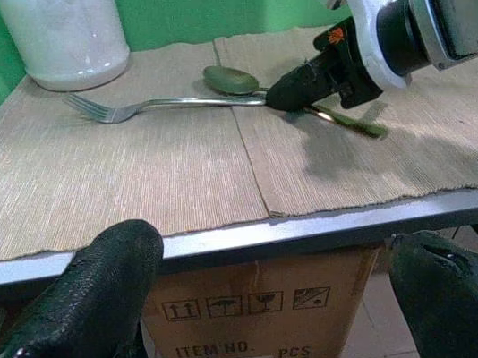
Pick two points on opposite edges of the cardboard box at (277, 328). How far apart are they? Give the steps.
Real span ≈ 31.4 cm
Edge pixels: (155, 344), (353, 319)
Span in pixels = √((353 − 155)² + (344 − 319)²) = 200 px
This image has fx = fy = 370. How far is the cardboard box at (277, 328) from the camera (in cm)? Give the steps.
Distance from the camera = focal length × real span / span in pixels = 370 × 31.4 / 200 = 58.1 cm
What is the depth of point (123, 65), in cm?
41.3
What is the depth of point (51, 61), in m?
0.367
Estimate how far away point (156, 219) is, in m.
0.248
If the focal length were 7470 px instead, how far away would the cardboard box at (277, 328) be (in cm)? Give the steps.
Distance from the camera = focal length × real span / span in pixels = 7470 × 31.4 / 200 = 1172.8 cm
